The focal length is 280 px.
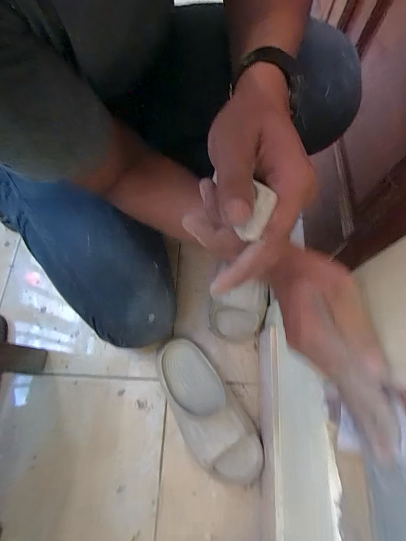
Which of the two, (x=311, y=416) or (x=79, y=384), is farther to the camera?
(x=79, y=384)

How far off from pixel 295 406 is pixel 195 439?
0.193 metres

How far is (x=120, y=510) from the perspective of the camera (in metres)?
0.511

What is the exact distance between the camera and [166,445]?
545 mm

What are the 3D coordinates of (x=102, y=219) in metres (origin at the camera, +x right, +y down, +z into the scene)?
(-0.148, -0.074, 0.408)

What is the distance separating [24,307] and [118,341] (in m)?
0.285

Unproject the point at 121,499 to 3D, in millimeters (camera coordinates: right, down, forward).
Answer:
(-152, 425, 516)

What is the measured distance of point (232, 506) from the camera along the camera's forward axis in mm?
510

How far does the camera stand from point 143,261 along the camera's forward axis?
46.2cm

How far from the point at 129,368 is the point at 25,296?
29.6 centimetres

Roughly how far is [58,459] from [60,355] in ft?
0.635

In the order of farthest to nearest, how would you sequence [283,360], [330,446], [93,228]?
1. [283,360]
2. [93,228]
3. [330,446]

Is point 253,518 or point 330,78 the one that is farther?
point 253,518

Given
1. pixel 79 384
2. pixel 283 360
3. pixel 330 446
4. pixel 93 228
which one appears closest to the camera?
pixel 330 446

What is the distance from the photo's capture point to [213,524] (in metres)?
0.503

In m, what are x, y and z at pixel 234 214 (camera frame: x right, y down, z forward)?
(0.017, -0.031, 0.150)

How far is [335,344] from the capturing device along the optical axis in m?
0.213

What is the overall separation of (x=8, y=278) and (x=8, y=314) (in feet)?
0.296

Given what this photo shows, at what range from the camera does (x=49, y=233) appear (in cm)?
44.9

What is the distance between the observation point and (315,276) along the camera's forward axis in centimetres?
23.5

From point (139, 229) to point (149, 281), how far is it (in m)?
0.089

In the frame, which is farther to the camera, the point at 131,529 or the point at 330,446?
the point at 131,529

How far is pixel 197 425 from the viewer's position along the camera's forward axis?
0.500 meters
